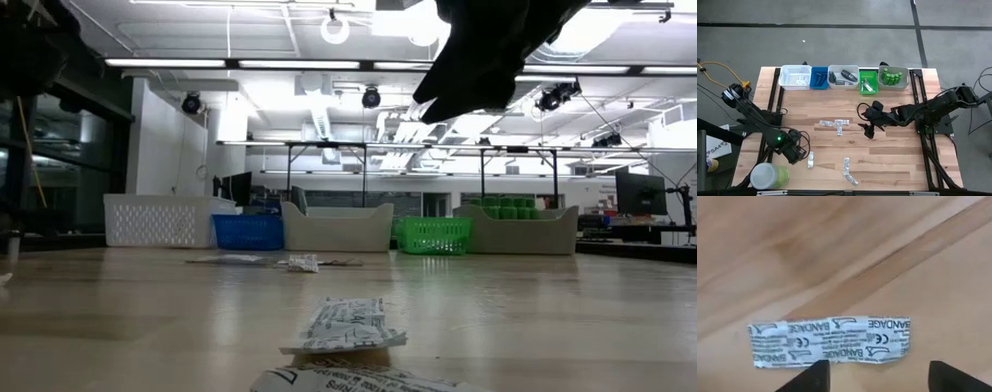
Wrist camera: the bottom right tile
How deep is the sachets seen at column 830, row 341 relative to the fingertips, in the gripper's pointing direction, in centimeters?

Still 5.2 cm.

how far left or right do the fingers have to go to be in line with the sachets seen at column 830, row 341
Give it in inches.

Estimate: 0.9 in left.

